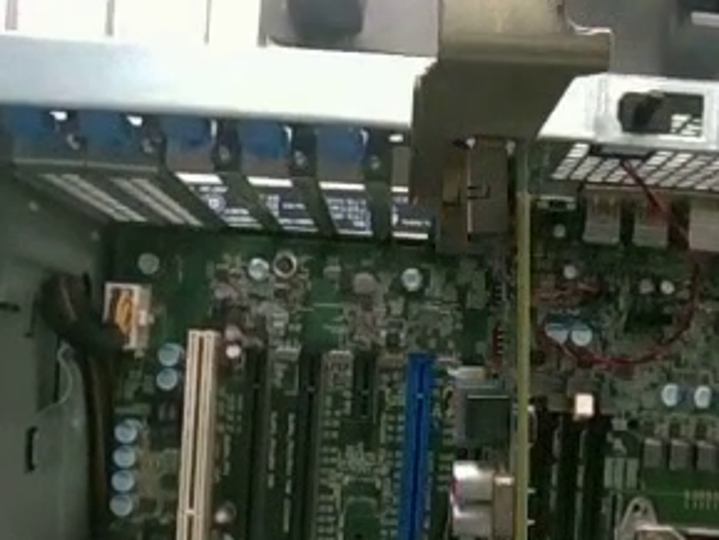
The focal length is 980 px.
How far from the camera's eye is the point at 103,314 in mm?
376

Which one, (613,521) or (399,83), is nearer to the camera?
(399,83)

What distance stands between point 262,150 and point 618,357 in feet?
0.570

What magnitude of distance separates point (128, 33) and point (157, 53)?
19.4 cm

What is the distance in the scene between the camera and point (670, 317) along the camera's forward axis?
14.50 inches

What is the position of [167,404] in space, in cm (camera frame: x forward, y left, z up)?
(37.3, 7.2, -5.1)

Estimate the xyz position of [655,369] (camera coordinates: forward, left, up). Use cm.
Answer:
(36.9, -11.4, -3.8)

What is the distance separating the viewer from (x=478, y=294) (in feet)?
1.235

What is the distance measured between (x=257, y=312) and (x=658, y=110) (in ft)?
0.630

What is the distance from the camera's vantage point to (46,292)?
0.320 meters

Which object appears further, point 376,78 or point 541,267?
point 541,267

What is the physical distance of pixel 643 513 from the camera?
36.2 centimetres

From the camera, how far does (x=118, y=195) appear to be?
1.048ft

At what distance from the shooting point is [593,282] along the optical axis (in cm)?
37.2

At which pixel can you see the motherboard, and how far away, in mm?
[307,513], 367 mm

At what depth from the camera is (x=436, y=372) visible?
372 millimetres

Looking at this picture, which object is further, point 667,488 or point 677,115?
point 667,488

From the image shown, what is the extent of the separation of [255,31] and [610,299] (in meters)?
0.179
